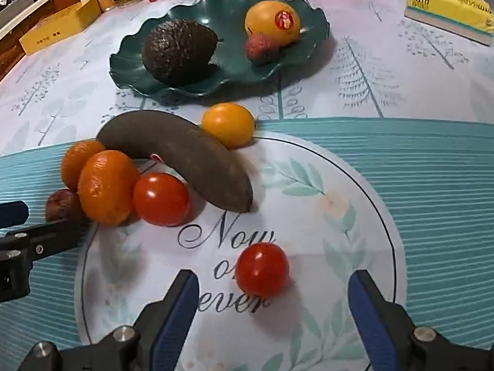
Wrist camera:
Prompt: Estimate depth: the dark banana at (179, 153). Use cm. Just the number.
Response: 17.3

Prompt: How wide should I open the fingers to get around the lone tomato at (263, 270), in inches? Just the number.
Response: 1.1

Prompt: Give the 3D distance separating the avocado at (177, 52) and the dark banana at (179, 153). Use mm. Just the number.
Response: 106

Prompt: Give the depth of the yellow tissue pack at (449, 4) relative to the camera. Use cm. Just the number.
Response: 28.8

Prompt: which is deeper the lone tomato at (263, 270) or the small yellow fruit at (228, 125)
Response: small yellow fruit

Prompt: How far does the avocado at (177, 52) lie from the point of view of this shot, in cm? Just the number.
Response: 21.7

